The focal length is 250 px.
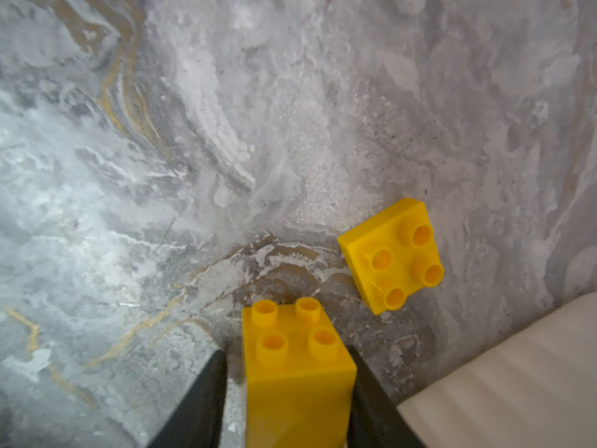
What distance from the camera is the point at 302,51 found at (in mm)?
77

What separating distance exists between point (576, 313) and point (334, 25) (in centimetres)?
16.3

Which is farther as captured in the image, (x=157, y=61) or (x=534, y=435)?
(x=534, y=435)

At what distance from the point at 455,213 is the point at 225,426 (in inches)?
4.27

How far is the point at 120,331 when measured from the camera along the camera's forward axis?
85 mm

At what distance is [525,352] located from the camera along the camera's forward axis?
0.123 metres

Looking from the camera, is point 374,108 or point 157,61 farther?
point 374,108

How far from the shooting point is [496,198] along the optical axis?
0.371 feet

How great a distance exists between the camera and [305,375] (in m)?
0.070

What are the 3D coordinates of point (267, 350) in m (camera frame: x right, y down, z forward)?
(-0.009, 0.034, 0.071)

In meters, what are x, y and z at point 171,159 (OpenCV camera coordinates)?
(-0.040, -0.019, 0.075)

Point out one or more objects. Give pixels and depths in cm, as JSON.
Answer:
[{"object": "yellow lego", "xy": [295, 372], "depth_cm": 7.0}]

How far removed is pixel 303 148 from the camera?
85 millimetres

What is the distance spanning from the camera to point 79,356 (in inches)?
3.29

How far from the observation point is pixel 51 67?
0.201ft

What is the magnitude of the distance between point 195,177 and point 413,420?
0.132 metres

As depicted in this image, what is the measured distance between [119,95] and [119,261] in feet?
0.158

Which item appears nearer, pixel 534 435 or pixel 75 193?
pixel 75 193
